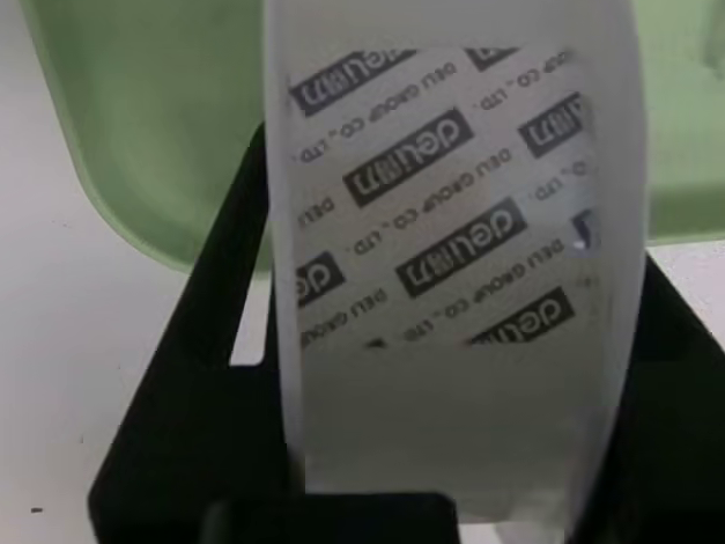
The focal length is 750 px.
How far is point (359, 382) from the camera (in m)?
0.075
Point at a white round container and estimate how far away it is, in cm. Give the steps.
Location: (451, 201)
Opposite edges: (270, 207), (646, 194)
Apparent size = √((646 − 270)² + (207 − 194)²) = 376 px
Real size ≈ 3.8 cm
Depth = focal length × real size ÷ apparent size = 750 × 3.8 ÷ 376 = 7.6 cm
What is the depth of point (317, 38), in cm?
7.7
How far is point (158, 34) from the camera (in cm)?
16.4
